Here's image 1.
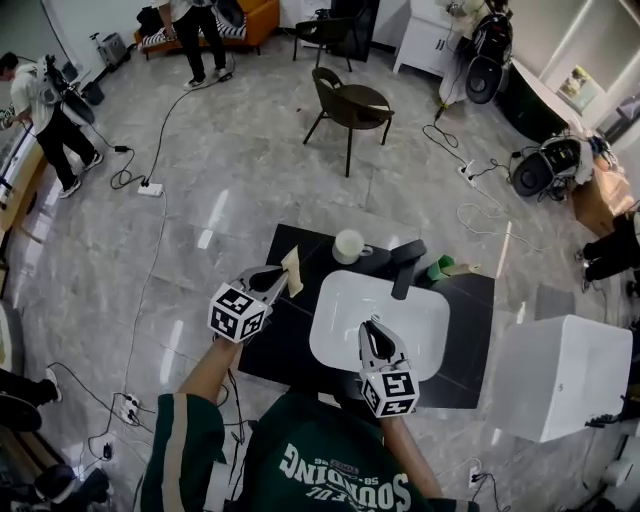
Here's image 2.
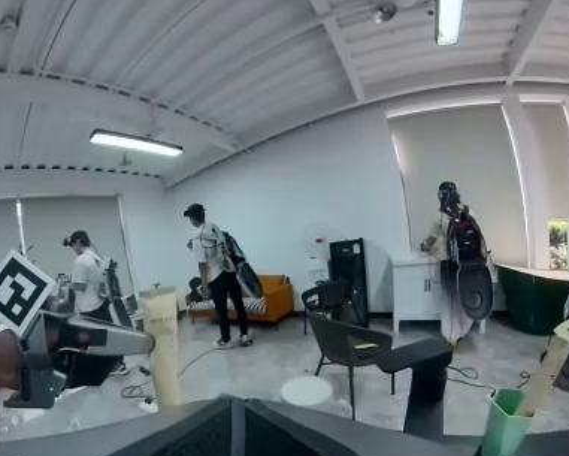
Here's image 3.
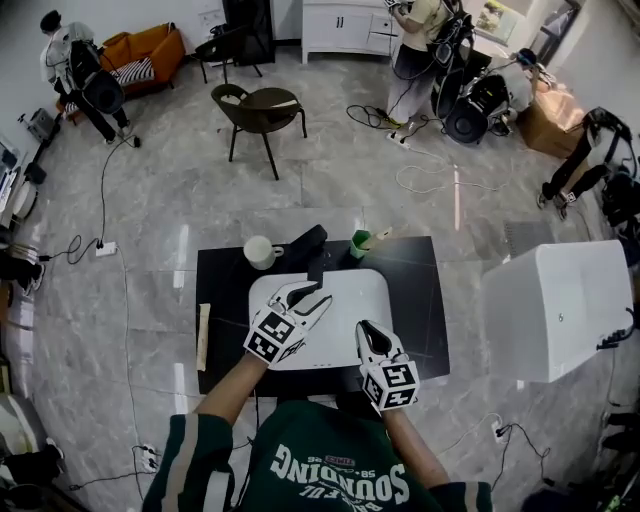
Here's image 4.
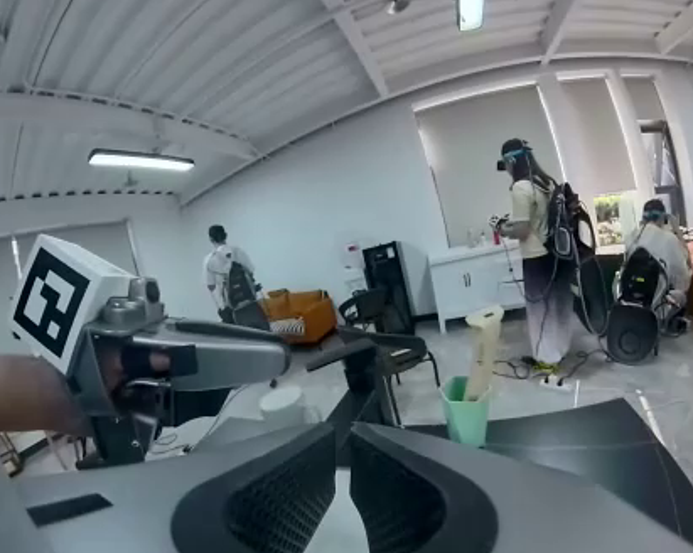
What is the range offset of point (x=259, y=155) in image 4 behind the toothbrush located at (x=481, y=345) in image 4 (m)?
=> 2.93 m
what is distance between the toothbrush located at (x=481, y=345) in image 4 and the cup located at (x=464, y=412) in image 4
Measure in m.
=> 0.10 m
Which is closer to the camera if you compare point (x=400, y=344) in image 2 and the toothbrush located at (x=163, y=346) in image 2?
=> The toothbrush located at (x=163, y=346) in image 2
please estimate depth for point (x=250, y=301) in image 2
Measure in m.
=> 2.82 m
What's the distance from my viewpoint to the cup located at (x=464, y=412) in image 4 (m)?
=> 0.29 m
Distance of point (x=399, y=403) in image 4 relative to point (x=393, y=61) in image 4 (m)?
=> 3.15 m
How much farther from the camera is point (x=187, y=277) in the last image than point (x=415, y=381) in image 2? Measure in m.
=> 3.70 m
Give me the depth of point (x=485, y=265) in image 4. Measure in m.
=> 2.28 m
